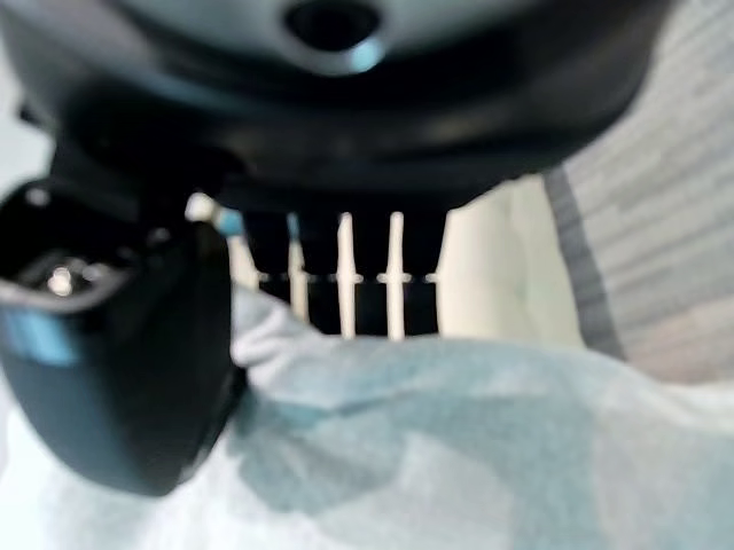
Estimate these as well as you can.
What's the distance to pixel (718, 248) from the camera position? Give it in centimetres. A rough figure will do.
58 cm

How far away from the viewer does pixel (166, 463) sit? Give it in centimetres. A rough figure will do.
9 cm

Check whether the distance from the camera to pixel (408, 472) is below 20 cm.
yes

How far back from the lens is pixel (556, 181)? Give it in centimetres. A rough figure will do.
74 cm

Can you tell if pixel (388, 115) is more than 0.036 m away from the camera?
yes

